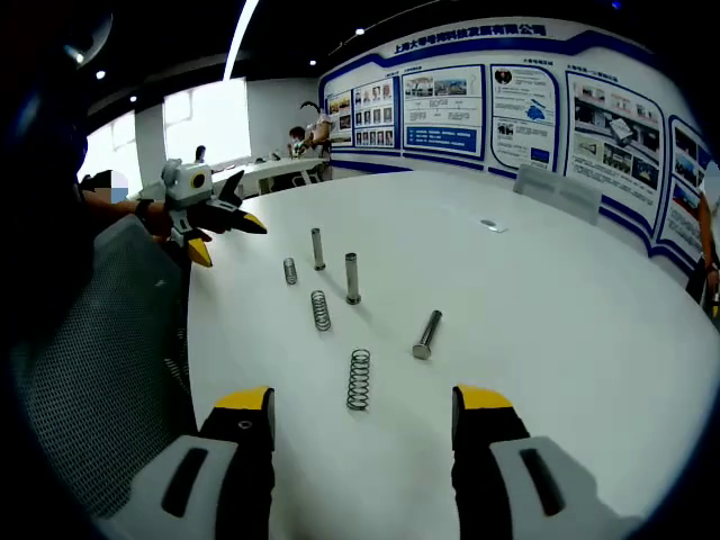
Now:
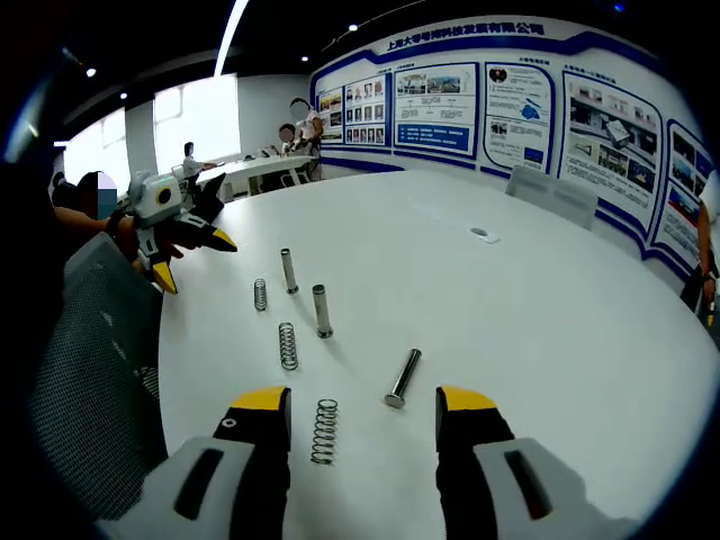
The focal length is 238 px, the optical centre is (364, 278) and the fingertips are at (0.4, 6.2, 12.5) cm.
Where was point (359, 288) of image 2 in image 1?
[382, 266]
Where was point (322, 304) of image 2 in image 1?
[353, 272]
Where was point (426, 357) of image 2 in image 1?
[446, 321]
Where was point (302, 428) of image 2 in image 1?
[335, 380]
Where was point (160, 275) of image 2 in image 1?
[195, 249]
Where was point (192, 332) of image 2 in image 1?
[223, 304]
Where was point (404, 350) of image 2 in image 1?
[428, 312]
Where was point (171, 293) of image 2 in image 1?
[205, 266]
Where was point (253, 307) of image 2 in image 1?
[284, 281]
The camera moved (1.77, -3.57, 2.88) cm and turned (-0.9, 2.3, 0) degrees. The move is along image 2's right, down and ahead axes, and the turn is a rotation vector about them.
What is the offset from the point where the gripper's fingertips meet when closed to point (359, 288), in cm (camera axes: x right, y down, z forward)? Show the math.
Same point in image 1: (382, 266)
Lens distortion: small
With the camera's turn undone = (382, 266) rotated by (0.9, -2.3, 0) degrees = (372, 262)
Disparity in y = 262 - 288 = -26 px
Pixels from centre = 262 - 278 = -16 px
Depth = (focal length · move down - pixels from centre · move ahead) / disparity = (238 · (-3.57) - (-16) · 2.88) / (-26) = (-849.66 - (-46.08)) / (-26) = -803.58 / (-26) = 30.9 cm
Right of the camera = (x - centre x) · depth / focal length = (359 - 364) · 30.9 / 238 = -0.6 cm
Down from the camera = (y - centre y) · depth / focal length = (288 - 278) · 30.9 / 238 = 1.3 cm
Offset = (right, down, depth) - fingertips = (-0.6, 1.3, 30.9) - (0.4, 6.2, 12.5) = (-1.0, -4.9, 18.4) cm
If I closed now, would that point be between the fingertips? no
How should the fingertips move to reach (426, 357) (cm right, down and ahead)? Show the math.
Same point in image 1: (446, 321)
Lens distortion: too large to triangulate
Estimated depth ≈ 21.0 cm
Right of the camera ≈ 5.9 cm
Down from the camera ≈ 7.4 cm
Offset = (right, down, depth) - fingertips = (5.9, 7.4, 21.0) - (0.4, 6.2, 12.5) = (5.5, 1.2, 8.5) cm
If I closed now, would that point be between the fingertips? no
